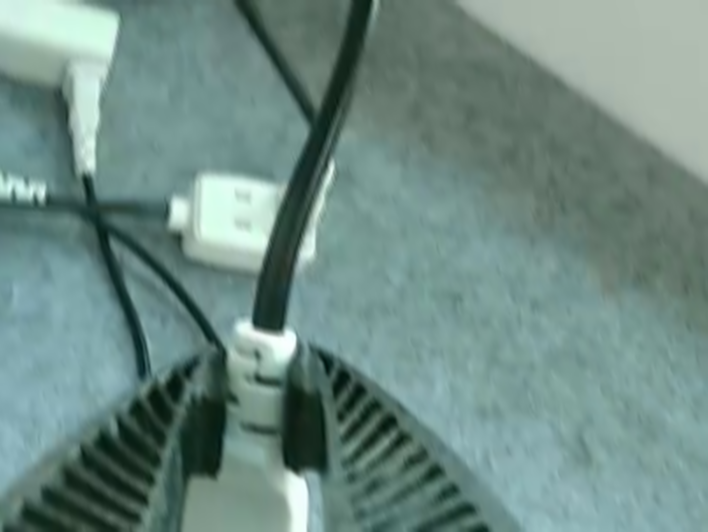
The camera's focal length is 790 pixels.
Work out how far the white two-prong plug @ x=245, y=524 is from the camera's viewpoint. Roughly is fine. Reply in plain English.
In camera coordinates, the white two-prong plug @ x=245, y=524 has a depth of 0.13 m.
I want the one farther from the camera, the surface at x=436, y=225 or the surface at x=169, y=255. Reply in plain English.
Of the surface at x=436, y=225 and the surface at x=169, y=255, the one farther from the camera is the surface at x=436, y=225.
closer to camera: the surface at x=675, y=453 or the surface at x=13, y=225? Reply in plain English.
Comparing the surface at x=675, y=453 with the surface at x=13, y=225, the nearer to the camera is the surface at x=13, y=225.
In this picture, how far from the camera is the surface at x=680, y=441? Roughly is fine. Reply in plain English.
The surface at x=680, y=441 lies at roughly 0.38 m from the camera.
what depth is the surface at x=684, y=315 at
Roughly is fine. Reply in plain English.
The camera is separated from the surface at x=684, y=315 by 0.42 m.
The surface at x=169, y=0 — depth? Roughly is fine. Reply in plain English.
The surface at x=169, y=0 has a depth from the camera of 0.34 m.
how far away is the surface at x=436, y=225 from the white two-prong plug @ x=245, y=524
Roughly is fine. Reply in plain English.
The distance separating the white two-prong plug @ x=245, y=524 and the surface at x=436, y=225 is roughly 0.24 m.
